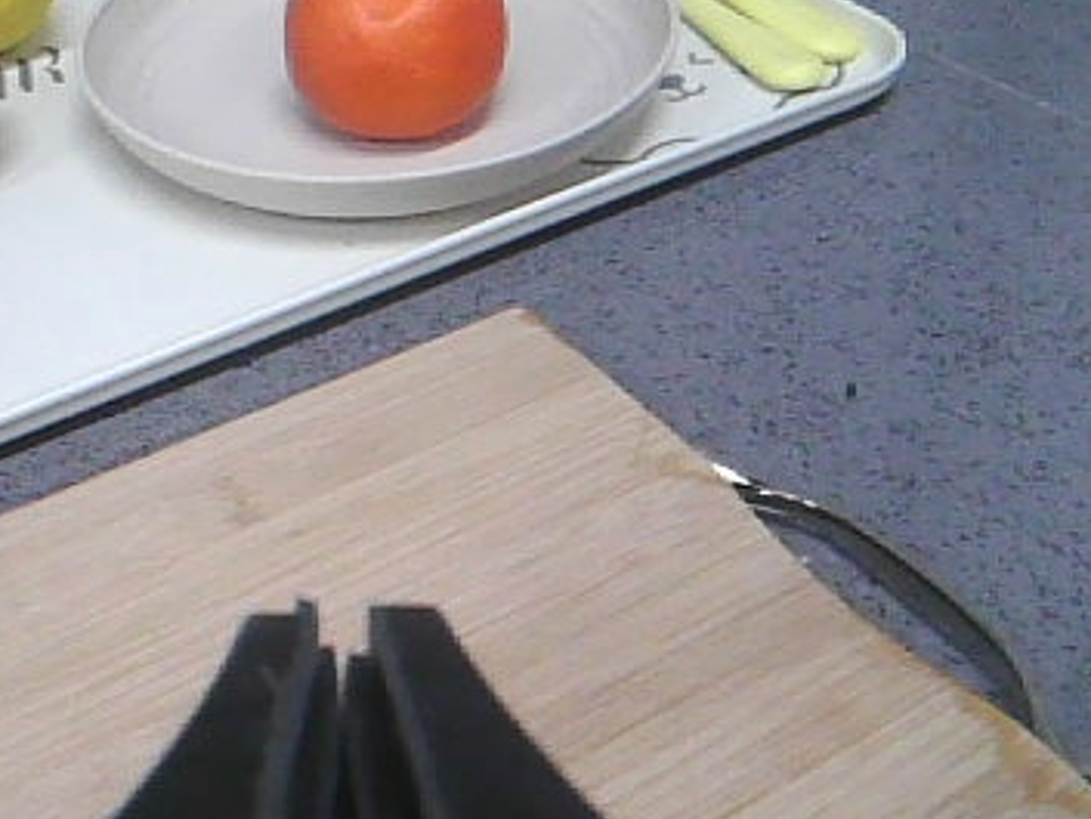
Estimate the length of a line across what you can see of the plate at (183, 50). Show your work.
Actual span ≈ 19.1 cm
Edge pixels: (81, 61), (669, 61)
Span in the image = 669 - 81 = 588 px
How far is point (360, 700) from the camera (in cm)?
11.7
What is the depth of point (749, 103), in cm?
49.6
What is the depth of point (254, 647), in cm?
11.4
